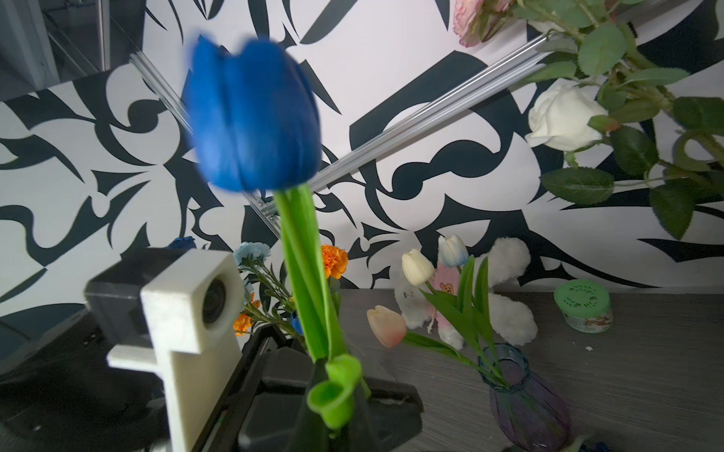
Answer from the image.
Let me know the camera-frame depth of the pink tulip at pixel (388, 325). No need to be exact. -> roughly 0.28 m
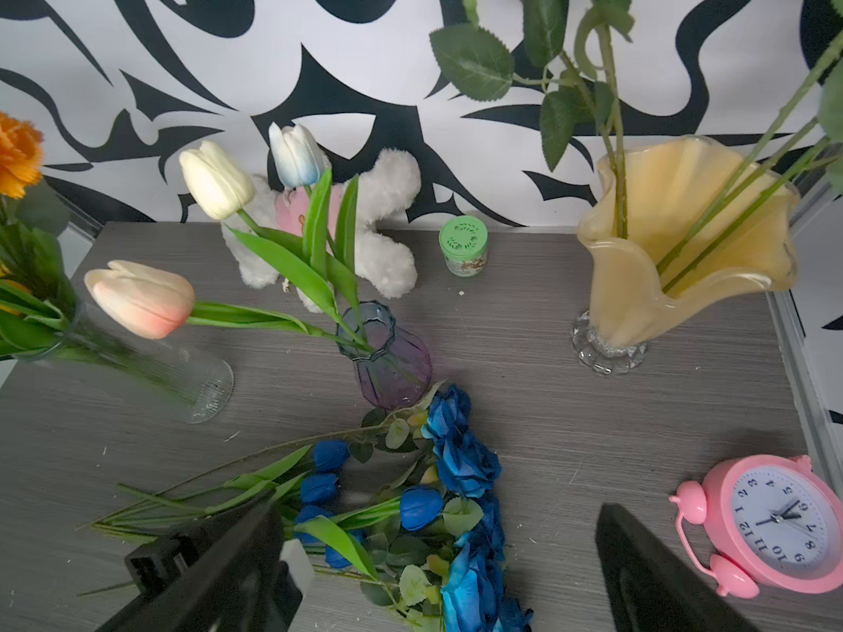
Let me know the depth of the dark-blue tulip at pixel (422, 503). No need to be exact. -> roughly 0.32 m
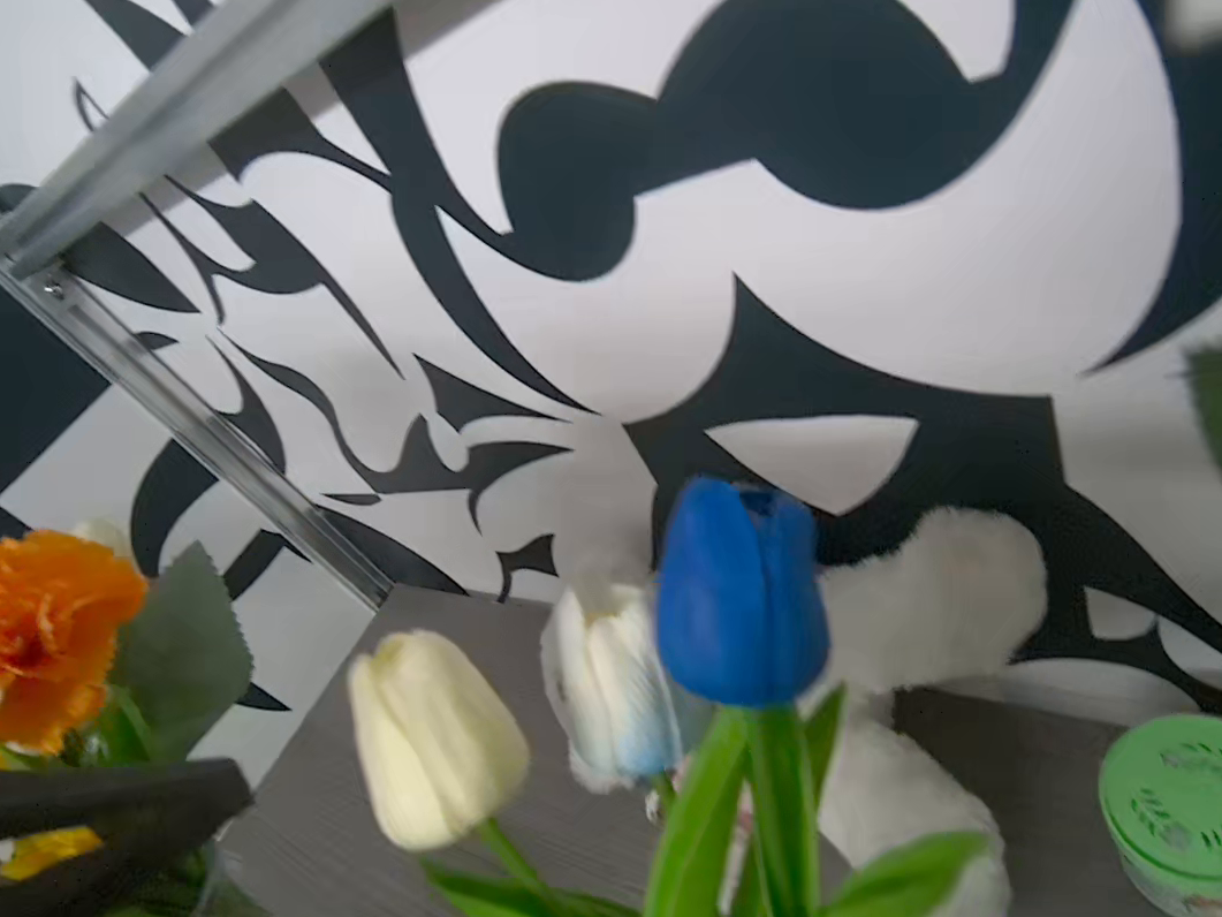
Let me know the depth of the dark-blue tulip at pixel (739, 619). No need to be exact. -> roughly 0.14 m
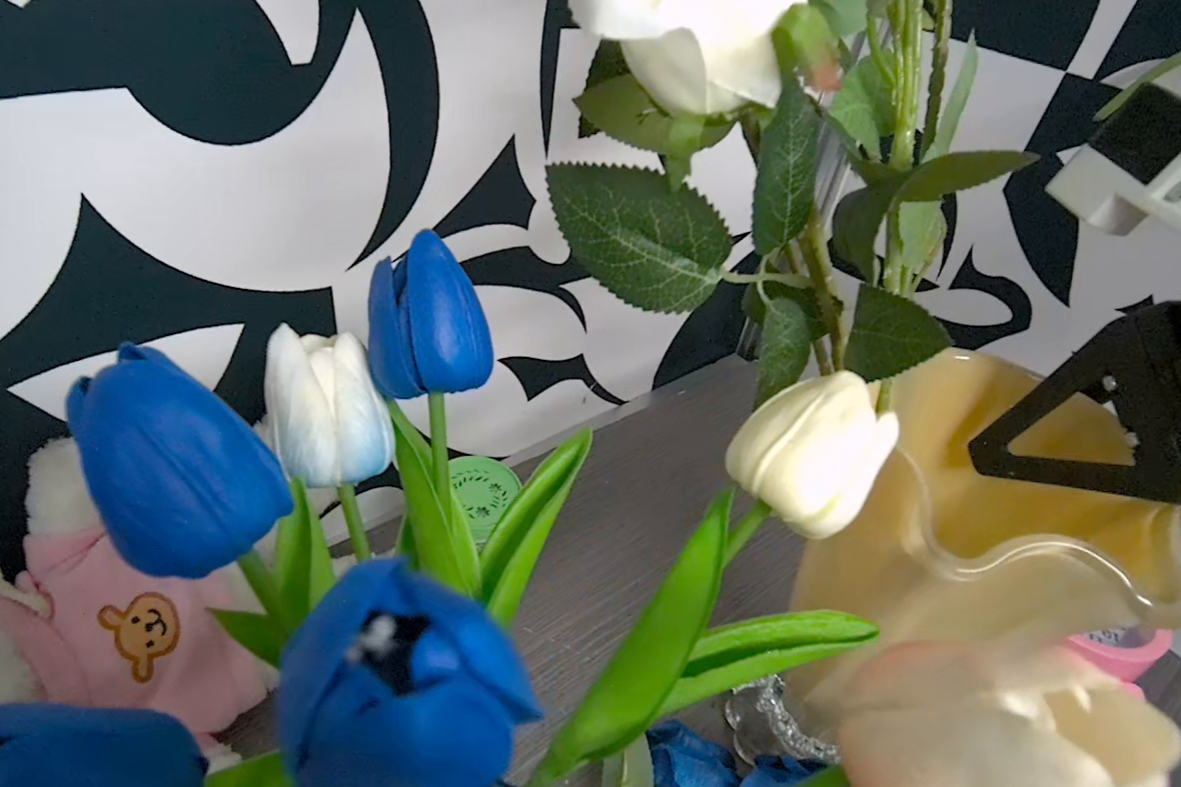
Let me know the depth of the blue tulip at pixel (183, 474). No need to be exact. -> roughly 0.12 m
